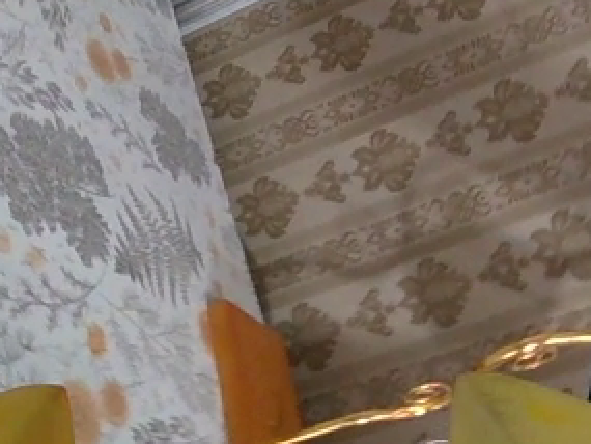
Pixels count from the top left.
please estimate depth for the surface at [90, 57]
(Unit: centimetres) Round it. I'd estimate 63 centimetres.
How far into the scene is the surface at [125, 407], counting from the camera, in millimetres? The depth is 503 millimetres.
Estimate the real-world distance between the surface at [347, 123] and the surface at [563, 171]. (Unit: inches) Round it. Looks like 9 inches.
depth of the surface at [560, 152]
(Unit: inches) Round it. The depth is 31 inches.
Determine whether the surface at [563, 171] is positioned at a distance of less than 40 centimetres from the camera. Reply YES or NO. NO.
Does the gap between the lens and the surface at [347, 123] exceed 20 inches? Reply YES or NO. YES.
